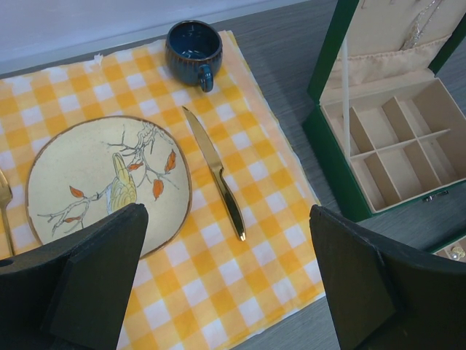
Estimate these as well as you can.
If this image were split down the middle into two tiles, which tile would hold the plate @ (x=107, y=163), right or left?
Left
Which of the gold knife @ (x=209, y=152) or the dark blue cup @ (x=193, y=44) sits with a smaller gap to the image's upper border?
The dark blue cup
